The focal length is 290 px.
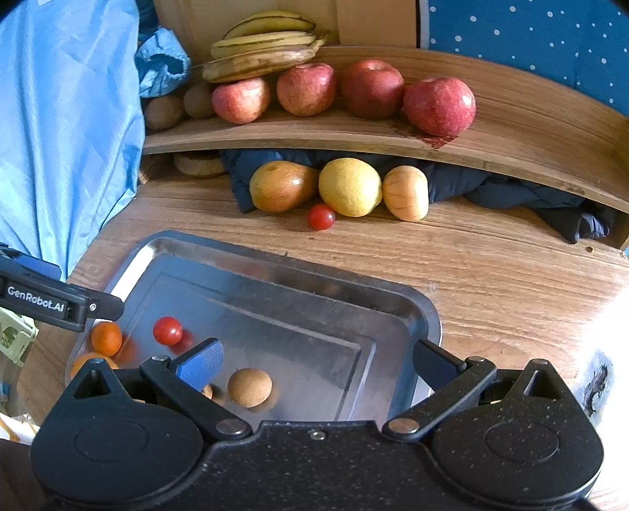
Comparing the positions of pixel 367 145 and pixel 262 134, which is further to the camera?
pixel 262 134

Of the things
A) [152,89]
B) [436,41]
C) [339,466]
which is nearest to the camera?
[339,466]

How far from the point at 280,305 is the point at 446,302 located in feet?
0.42

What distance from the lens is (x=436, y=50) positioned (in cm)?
23.1

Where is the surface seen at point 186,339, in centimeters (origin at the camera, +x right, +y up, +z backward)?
(-10.8, -5.5, -22.1)

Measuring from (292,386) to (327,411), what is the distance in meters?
0.03

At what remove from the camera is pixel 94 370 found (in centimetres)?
6.8

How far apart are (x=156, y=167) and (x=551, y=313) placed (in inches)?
20.44

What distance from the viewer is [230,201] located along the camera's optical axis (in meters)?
0.32

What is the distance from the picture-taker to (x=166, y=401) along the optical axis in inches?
2.64

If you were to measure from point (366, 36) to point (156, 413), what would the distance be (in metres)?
0.36

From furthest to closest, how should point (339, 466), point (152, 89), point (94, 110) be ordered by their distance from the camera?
point (152, 89) → point (94, 110) → point (339, 466)

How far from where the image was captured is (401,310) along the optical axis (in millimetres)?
210

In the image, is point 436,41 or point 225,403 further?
point 436,41

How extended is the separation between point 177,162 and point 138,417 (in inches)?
15.09

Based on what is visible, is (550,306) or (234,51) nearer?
(550,306)

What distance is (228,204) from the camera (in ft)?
1.03

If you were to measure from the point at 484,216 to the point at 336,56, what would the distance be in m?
0.23

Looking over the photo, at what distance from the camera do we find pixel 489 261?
23.0cm

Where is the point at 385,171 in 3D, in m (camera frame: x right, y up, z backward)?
(0.063, 0.093, -0.260)

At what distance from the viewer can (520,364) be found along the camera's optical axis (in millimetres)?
173

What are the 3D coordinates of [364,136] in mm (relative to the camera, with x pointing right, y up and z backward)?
(42, 123, -248)

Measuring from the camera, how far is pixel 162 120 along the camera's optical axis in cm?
31.0
